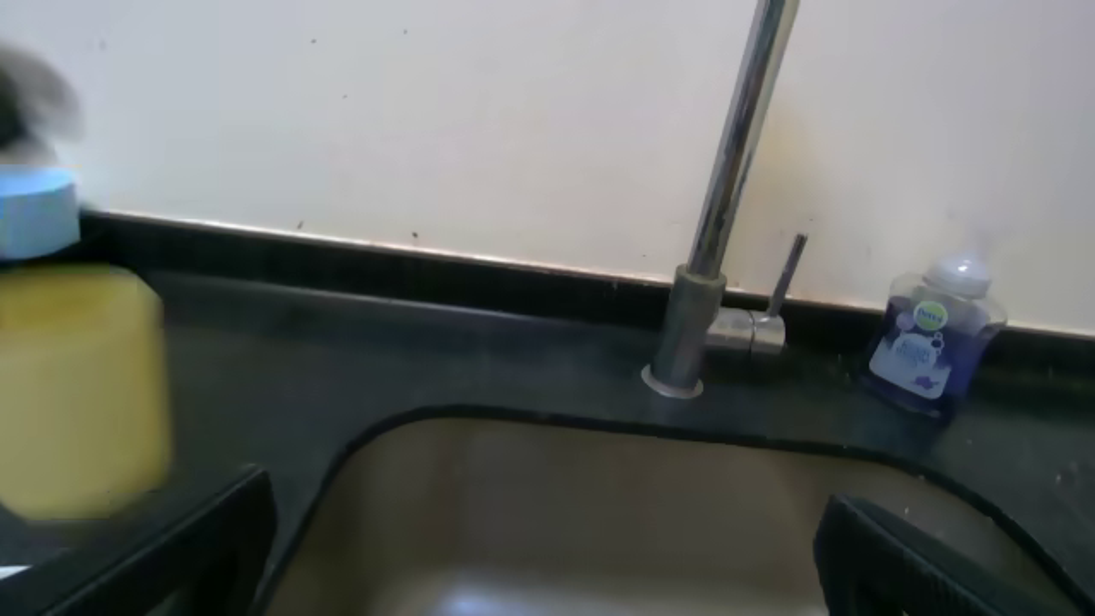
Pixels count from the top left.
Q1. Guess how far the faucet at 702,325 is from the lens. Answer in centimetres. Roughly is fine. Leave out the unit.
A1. 41

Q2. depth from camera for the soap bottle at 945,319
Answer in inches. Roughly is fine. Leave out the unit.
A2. 17

